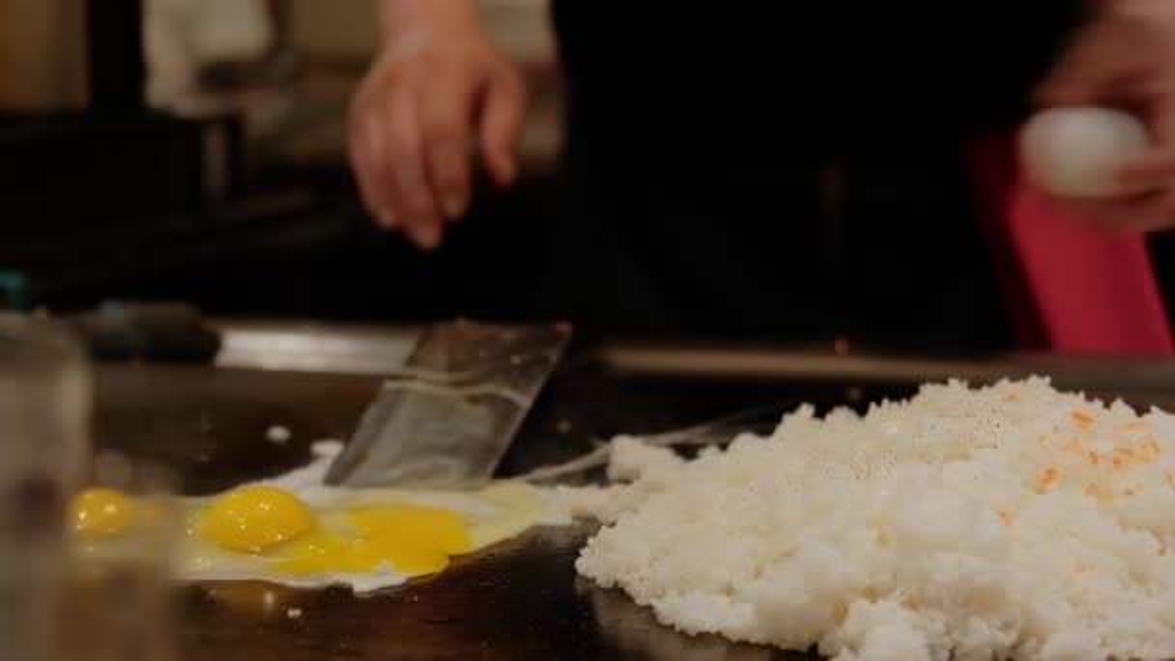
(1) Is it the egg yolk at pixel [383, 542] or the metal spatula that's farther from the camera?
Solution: The metal spatula.
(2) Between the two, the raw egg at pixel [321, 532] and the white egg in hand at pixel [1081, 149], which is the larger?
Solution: The raw egg.
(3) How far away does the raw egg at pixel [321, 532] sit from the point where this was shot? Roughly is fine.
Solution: About 99 cm.
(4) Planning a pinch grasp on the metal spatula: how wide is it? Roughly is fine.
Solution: About 6 cm.
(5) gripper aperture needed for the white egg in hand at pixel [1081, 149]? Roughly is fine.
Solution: About 4 cm.
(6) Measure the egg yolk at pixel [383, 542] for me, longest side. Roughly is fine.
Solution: About 7 cm.
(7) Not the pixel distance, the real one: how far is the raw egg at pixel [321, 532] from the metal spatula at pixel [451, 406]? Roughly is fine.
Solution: About 15 cm.
